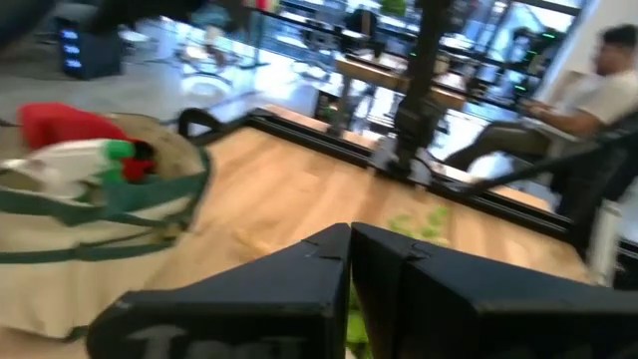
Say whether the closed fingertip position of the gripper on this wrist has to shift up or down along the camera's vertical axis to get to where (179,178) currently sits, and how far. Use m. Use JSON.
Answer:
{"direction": "up", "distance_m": 0.023}

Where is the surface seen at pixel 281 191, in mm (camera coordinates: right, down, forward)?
(-68, 16, 554)

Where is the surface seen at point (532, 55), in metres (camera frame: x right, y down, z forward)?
(1.233, -0.740, 1.858)

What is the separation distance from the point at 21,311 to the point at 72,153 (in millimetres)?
130

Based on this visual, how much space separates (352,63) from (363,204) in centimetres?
156.3

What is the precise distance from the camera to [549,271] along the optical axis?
53.2cm

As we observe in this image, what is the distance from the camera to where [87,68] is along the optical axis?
303.6cm

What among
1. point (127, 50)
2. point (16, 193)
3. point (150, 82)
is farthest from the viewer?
point (127, 50)

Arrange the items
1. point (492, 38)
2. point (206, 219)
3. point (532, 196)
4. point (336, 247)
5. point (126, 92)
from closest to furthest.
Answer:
1. point (336, 247)
2. point (206, 219)
3. point (532, 196)
4. point (492, 38)
5. point (126, 92)

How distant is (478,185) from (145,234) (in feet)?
1.981

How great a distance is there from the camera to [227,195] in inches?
20.05

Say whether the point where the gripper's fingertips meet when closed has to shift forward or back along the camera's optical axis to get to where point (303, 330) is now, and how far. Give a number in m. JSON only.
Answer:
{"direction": "back", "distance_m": 0.075}

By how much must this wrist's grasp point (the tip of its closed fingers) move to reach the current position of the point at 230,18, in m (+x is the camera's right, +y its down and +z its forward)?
(-0.078, -0.142, 0.131)

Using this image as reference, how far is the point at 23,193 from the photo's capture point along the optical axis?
21.1 centimetres

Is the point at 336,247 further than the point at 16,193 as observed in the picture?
No

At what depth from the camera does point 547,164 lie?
586mm

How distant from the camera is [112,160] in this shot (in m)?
0.247

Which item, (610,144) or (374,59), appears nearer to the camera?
(610,144)

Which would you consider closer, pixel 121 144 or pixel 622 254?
pixel 121 144

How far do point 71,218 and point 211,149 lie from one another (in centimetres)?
41.1

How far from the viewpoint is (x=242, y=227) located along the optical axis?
452mm

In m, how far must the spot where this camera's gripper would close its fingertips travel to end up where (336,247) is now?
0.034

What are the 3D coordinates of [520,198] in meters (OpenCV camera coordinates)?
(0.451, 0.037, 0.722)

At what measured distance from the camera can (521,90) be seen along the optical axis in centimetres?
189.9

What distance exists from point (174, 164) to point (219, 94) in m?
3.538

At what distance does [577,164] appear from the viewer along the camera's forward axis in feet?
1.860

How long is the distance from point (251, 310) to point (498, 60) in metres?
2.497
